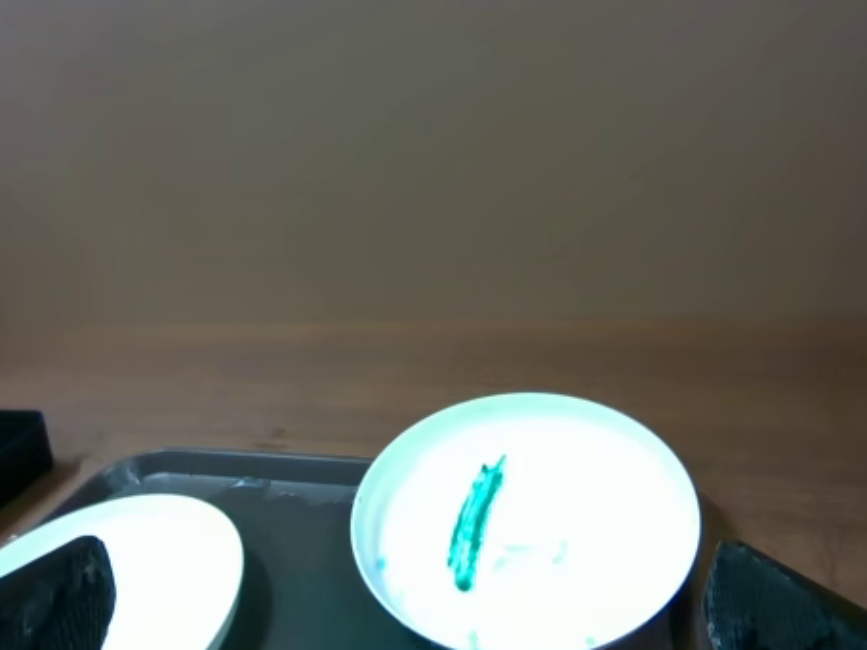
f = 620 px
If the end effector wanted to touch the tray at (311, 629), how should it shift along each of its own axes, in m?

0.051 left, 0.194 down and 0.153 forward

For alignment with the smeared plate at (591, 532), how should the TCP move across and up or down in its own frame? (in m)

0.097 right and 0.161 down

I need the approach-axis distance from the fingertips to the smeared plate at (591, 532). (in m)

0.189

